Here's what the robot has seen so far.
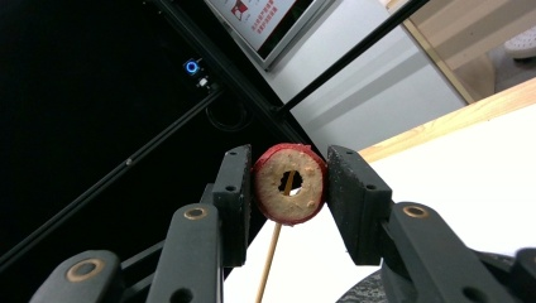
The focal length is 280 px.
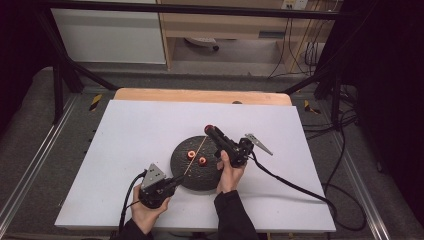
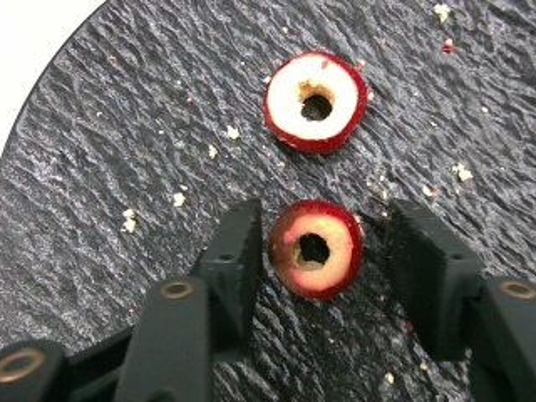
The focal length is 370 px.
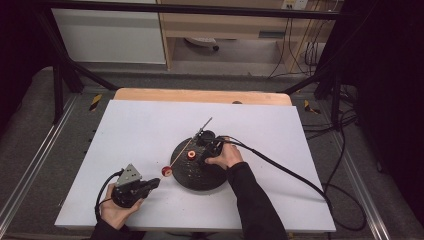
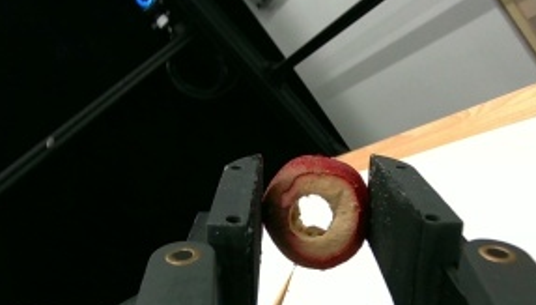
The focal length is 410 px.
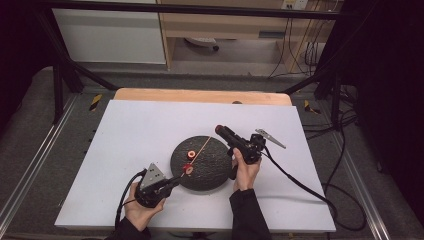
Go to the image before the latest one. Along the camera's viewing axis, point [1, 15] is four feet out.
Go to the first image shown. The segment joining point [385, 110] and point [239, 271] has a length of four feet.
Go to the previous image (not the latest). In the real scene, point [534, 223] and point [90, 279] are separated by four feet, point to point.
